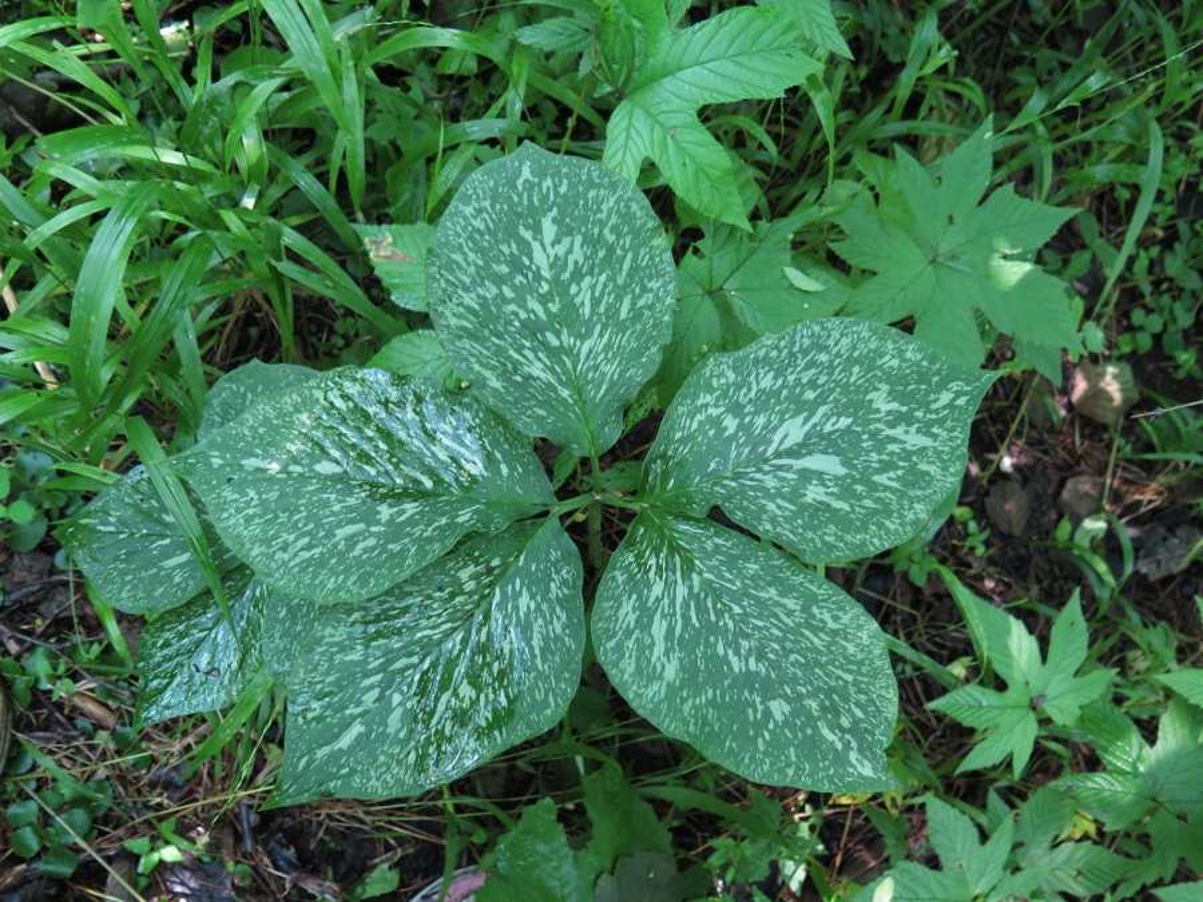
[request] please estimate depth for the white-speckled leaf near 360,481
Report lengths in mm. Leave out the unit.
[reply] 342
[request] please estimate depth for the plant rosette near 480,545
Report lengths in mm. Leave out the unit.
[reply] 362
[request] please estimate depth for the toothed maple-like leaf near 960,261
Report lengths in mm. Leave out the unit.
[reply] 490
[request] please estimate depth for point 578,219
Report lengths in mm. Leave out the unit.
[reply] 348
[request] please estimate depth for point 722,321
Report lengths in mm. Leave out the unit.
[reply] 466
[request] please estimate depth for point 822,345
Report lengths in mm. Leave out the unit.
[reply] 345
